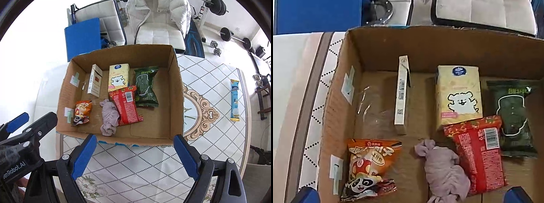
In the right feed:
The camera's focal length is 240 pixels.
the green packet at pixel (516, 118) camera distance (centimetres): 32.8
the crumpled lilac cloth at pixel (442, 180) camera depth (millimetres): 307
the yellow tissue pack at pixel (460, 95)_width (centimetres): 6.8
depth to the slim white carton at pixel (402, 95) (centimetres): 32.8
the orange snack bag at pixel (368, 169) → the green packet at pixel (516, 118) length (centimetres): 22.3
